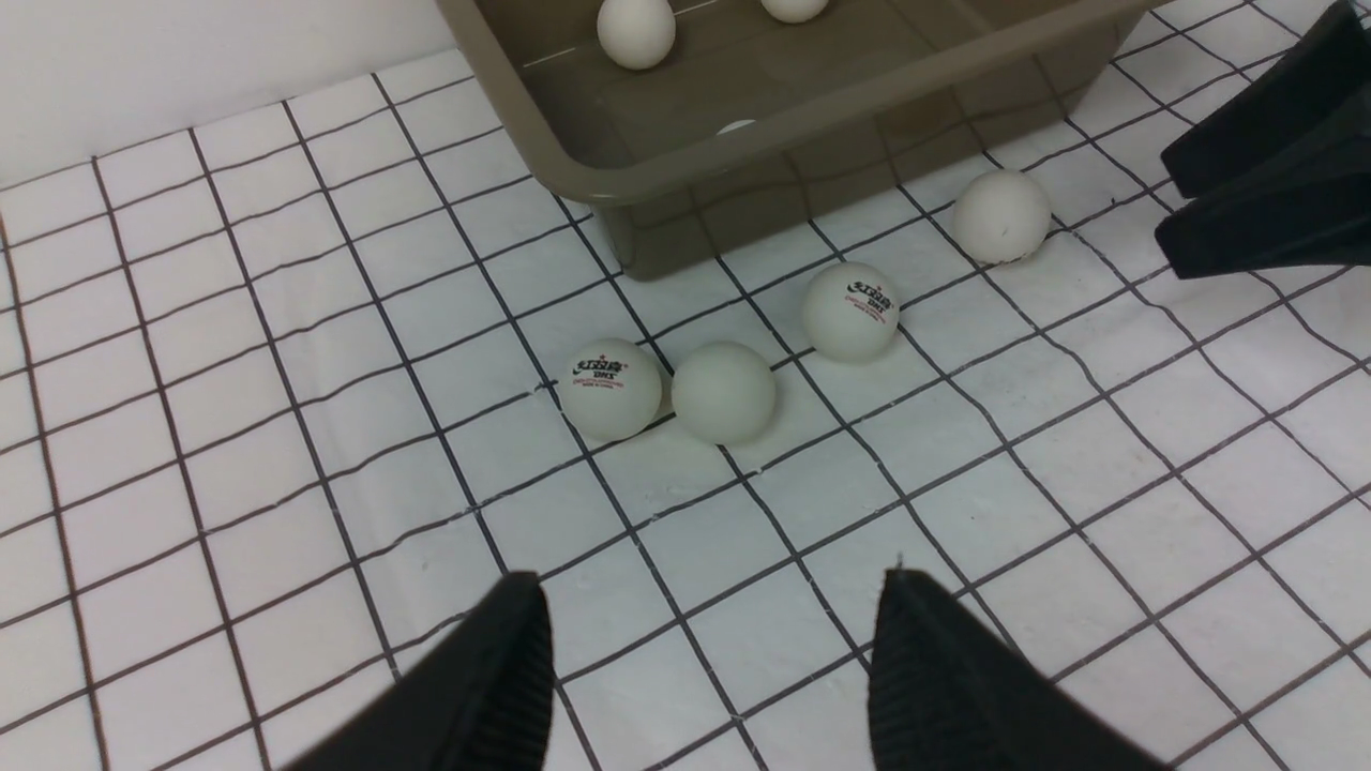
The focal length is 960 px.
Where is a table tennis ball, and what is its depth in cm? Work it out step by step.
Position in the image: (725, 381)
Endpoints: (671, 392), (776, 392)
Span in the image = 776 - 671 = 105 px
True span ~ 3.9 cm
Depth = focal length * true span / span in the image = 960 * 3.9 / 105 = 35.7 cm
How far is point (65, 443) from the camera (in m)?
0.389
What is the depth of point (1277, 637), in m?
0.329
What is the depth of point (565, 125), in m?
0.485
